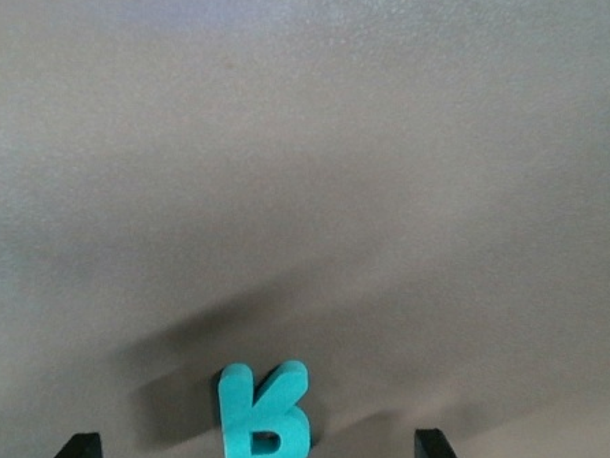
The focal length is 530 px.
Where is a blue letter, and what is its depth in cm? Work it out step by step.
Pixel: (266, 428)
Endpoints: (222, 421), (307, 417)
Size in the image = √((307 - 222)² + (421 - 417)²) = 85 px
True size ≈ 2.5 cm
Distance from the camera = focal length · true size / size in the image = 530 · 2.5 / 85 = 15.6 cm
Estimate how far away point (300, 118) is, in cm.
13.9
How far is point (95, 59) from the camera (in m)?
0.13
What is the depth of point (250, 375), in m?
0.15
